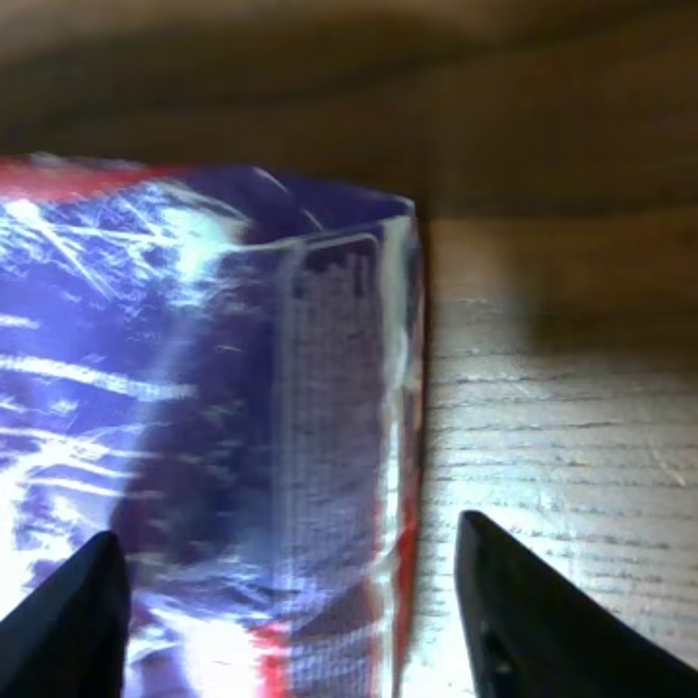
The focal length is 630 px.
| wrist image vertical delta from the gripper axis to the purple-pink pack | 37 mm up |
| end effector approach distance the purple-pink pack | 6 mm |
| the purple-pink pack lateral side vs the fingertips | Left |
